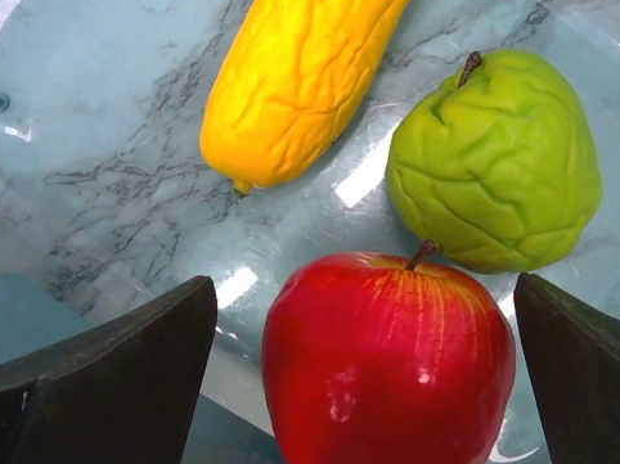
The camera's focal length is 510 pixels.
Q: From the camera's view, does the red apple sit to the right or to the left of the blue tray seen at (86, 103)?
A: right
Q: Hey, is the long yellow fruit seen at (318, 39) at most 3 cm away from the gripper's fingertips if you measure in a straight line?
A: no
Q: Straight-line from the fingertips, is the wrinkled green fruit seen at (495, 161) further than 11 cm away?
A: no
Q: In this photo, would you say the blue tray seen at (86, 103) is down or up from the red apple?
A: up
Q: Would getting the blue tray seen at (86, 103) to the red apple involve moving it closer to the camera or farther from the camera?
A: closer
